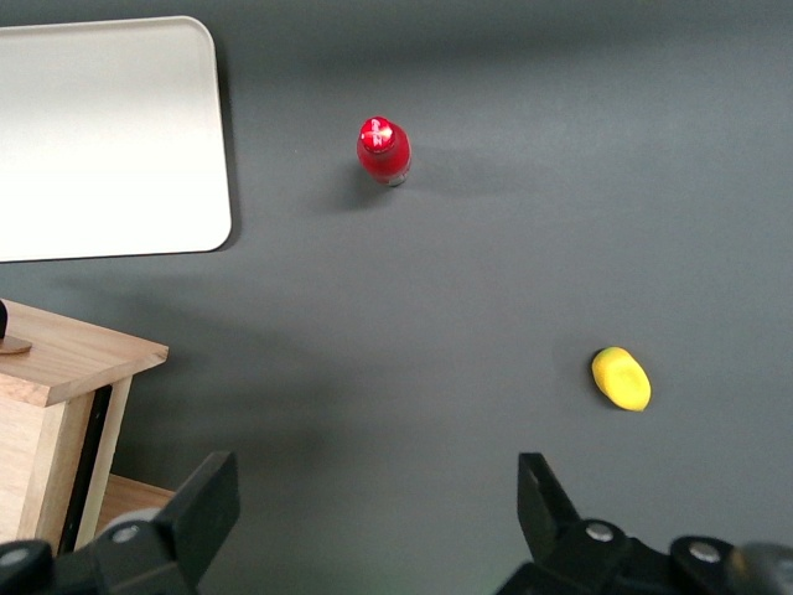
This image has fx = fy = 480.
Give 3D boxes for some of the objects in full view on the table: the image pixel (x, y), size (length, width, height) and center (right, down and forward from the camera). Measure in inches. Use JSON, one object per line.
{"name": "red bottle", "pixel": [383, 148], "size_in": [1.9, 1.6, 6.6], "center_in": [-0.4, -5.6, 19.4]}
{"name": "yellow lemon", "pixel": [616, 372], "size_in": [3.0, 2.0, 1.7], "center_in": [10.7, 3.8, 22.7]}

